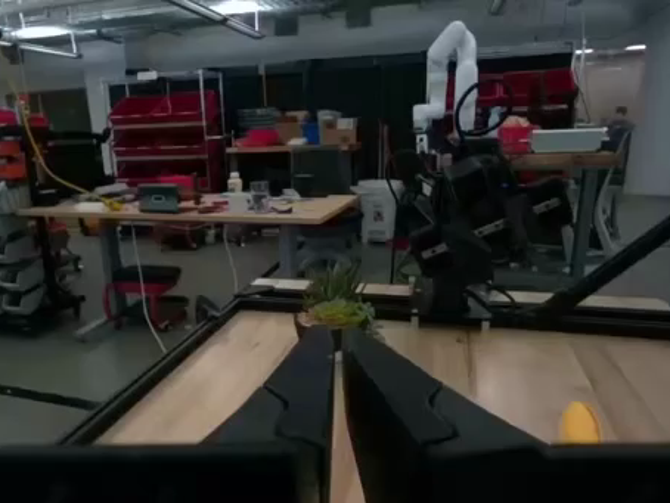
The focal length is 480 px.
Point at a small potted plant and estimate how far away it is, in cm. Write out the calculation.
Pixel: (338, 310)
Opposite edges: (296, 321), (360, 299)
Size in the image = √((360 - 296)² + (321 - 299)²) = 68 px
Physical size ≈ 9.8 cm
Distance from the camera = focal length · physical size / size in the image = 480 · 9.8 / 68 = 69.2 cm
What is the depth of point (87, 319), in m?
3.280
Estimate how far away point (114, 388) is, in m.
2.376
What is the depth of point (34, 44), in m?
4.981
